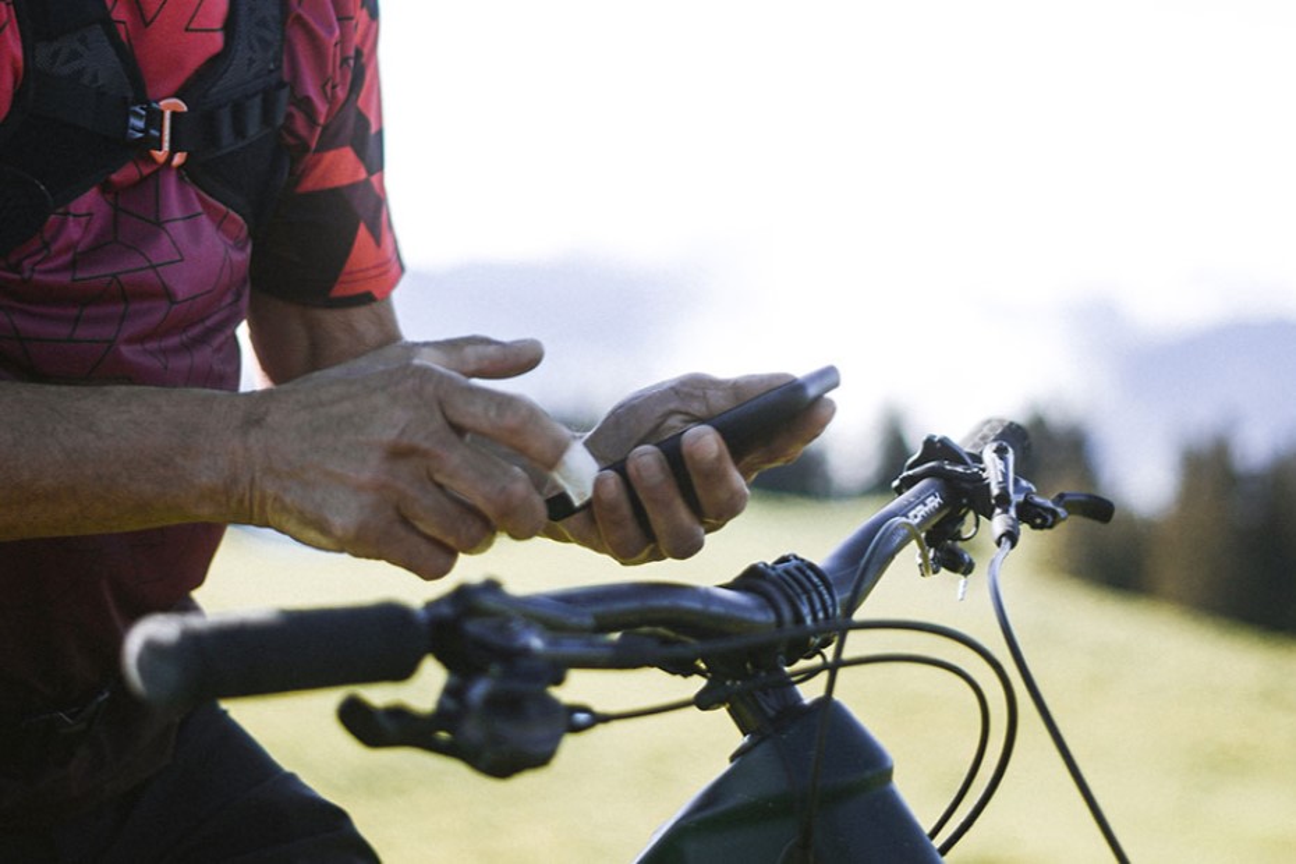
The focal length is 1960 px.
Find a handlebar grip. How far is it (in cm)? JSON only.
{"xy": [269, 652], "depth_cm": 70.3}
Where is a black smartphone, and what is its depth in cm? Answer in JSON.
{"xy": [730, 428], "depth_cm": 94.6}
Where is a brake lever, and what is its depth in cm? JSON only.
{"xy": [474, 722], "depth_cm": 72.2}
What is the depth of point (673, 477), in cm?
97.0
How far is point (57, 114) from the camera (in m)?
1.099
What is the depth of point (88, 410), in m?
1.002
